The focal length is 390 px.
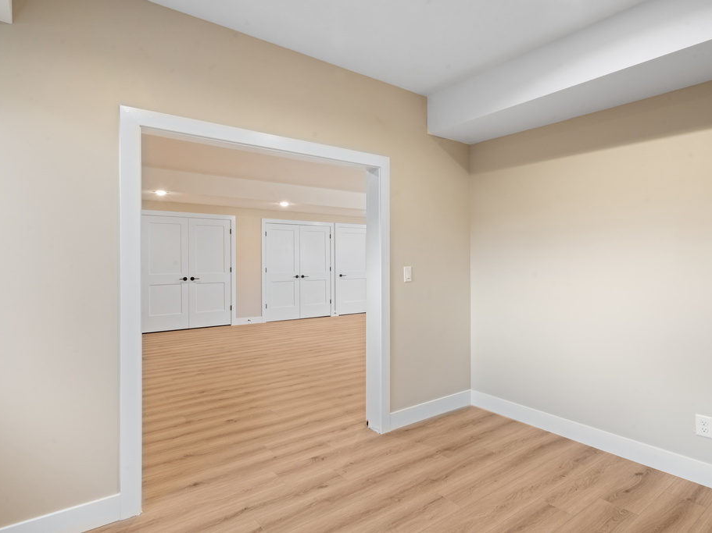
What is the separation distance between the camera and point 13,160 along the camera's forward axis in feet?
5.71

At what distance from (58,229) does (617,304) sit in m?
3.30

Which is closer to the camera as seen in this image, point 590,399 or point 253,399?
point 590,399

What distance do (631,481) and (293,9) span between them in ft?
10.8

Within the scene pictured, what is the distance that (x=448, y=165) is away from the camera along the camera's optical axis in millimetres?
3430

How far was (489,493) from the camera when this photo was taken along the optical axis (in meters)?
2.20

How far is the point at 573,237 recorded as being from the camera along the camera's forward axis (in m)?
2.90

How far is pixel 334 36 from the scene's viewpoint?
2.38 metres

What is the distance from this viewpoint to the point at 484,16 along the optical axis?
2170 mm

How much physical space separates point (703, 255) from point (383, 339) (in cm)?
204

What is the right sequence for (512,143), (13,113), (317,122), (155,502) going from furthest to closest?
(512,143) → (317,122) → (155,502) → (13,113)

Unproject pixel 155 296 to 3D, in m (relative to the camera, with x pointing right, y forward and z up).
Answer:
(-3.55, 6.92, -0.54)

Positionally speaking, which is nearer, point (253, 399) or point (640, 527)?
point (640, 527)

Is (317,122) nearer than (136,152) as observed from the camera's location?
No

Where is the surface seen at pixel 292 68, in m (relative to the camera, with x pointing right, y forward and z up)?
(-0.41, 2.55, 1.29)

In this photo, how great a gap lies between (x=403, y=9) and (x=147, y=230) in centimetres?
615

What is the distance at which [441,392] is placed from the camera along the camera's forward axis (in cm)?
337

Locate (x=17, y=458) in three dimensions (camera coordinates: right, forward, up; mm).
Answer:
(-1515, 1749, -860)

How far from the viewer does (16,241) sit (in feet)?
5.74

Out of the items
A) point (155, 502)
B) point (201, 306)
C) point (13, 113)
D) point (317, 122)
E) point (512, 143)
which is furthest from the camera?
point (201, 306)

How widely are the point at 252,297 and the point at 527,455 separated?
626 centimetres

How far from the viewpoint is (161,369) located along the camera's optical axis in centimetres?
468

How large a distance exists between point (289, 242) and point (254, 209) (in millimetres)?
1009
